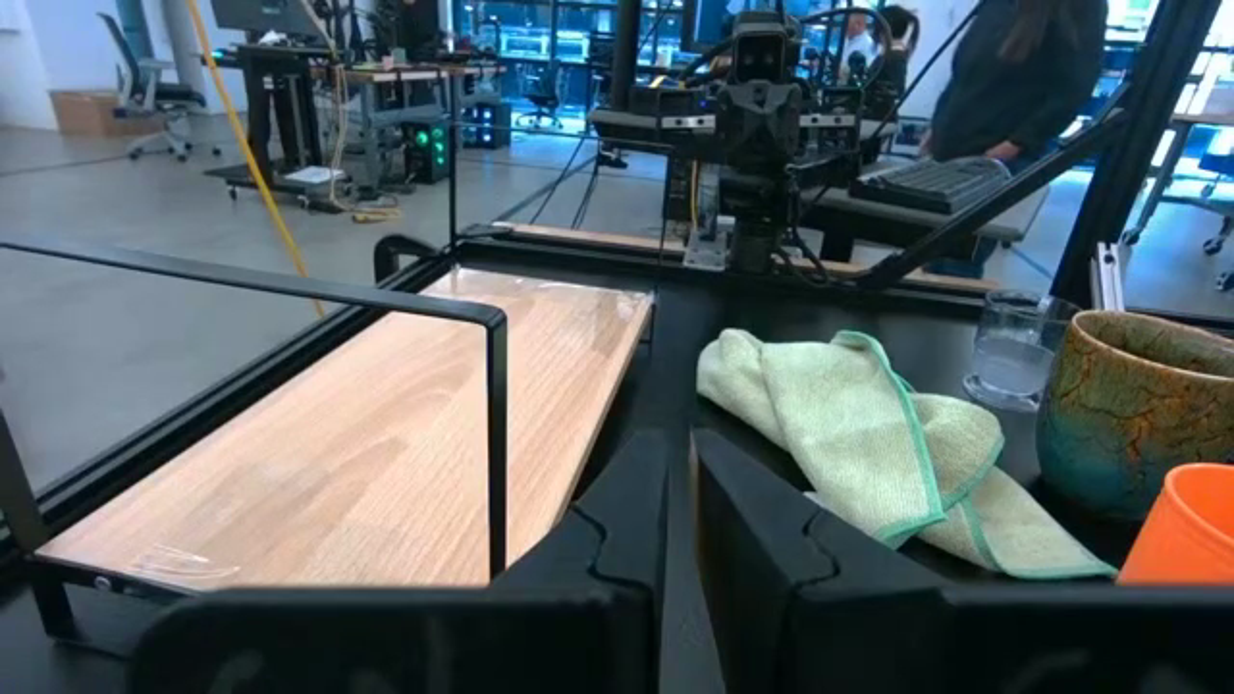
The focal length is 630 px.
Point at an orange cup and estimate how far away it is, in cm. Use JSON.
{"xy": [1184, 542], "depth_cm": 26.2}
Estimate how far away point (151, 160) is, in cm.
506.5
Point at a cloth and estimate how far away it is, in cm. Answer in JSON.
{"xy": [893, 446], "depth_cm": 36.6}
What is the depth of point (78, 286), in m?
2.83
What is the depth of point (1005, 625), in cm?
3.5
